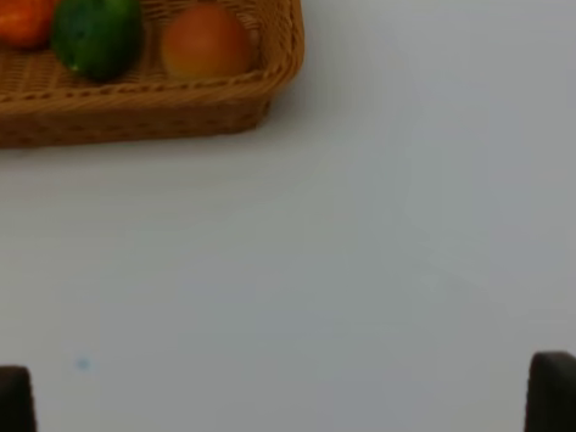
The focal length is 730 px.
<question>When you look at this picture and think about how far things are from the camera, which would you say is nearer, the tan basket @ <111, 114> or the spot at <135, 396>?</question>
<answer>The spot at <135, 396>.</answer>
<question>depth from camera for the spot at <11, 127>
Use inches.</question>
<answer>19.7 inches.</answer>
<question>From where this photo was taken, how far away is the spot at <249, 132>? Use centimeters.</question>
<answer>53.3 centimeters.</answer>
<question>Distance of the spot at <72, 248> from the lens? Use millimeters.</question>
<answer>475 millimeters.</answer>
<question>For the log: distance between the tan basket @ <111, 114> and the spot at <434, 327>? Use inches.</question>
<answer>9.9 inches.</answer>
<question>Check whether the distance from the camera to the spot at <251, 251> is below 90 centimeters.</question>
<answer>Yes.</answer>
